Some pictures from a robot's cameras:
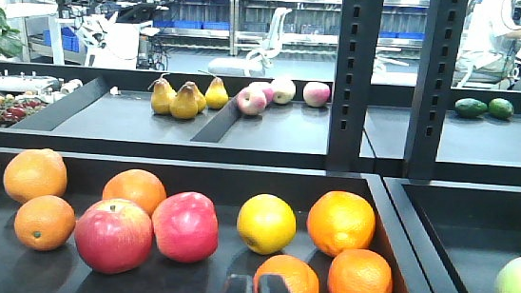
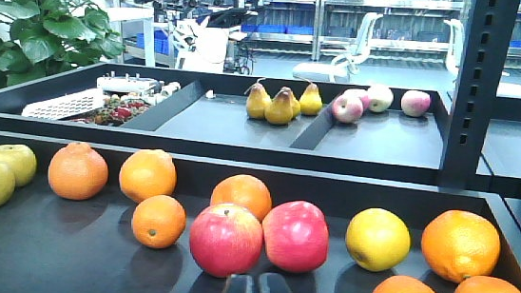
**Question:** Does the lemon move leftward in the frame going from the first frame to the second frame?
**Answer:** no

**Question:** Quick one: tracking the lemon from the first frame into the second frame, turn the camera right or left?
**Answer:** right

